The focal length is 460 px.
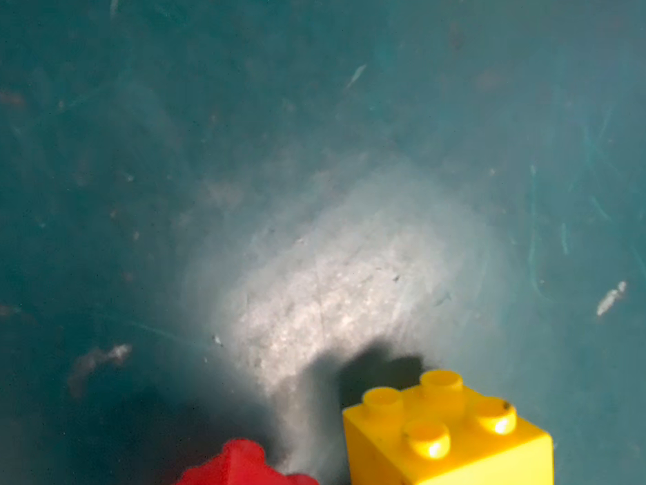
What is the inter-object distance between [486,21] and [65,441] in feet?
0.432

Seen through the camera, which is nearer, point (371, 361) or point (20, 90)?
point (20, 90)

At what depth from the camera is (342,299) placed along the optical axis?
0.115 metres

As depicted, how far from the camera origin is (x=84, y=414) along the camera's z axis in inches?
3.62

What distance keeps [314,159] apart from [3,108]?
0.211 feet

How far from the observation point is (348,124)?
110mm

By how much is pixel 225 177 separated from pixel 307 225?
2.2cm

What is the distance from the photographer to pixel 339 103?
108 mm

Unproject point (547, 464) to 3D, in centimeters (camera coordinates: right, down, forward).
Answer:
(4.5, 4.3, 10.5)

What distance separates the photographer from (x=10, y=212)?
0.082 meters

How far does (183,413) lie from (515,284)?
3.66 inches

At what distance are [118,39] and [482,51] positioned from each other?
0.277ft

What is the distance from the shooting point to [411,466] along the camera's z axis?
97mm

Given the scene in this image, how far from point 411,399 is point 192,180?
70 mm

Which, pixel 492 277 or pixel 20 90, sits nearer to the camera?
pixel 20 90

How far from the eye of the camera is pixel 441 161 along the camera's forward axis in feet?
0.399

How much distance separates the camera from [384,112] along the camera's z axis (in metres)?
0.113

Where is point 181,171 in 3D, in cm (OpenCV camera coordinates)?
(-3.0, -1.4, 9.5)

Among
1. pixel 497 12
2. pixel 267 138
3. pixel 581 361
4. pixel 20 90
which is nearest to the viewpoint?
pixel 20 90

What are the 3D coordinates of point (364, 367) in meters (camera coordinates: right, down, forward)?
(0.009, 0.030, 0.120)

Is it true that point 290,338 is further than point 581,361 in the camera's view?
No

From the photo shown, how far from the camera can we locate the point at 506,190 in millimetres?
131

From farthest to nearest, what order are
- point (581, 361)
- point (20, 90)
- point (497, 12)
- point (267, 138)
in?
point (581, 361), point (497, 12), point (267, 138), point (20, 90)
